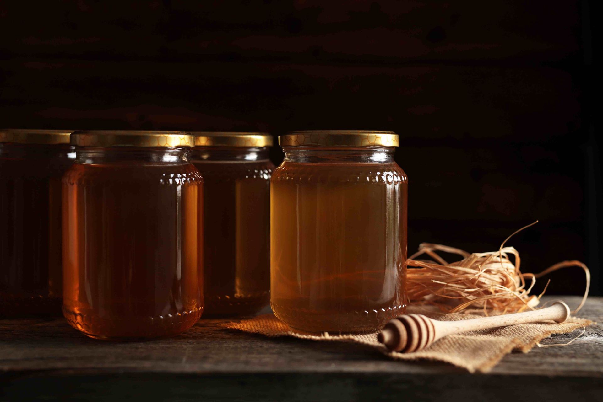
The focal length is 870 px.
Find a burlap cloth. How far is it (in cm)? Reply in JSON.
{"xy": [445, 348], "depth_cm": 54.6}
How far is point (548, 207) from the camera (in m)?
0.74
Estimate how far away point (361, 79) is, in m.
0.73
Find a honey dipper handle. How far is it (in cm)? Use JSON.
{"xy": [502, 320], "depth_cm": 58.8}
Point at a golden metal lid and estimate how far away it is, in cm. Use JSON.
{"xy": [131, 138], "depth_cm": 53.8}
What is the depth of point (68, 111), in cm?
72.0
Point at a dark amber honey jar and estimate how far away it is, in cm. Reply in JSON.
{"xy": [131, 235], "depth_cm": 54.8}
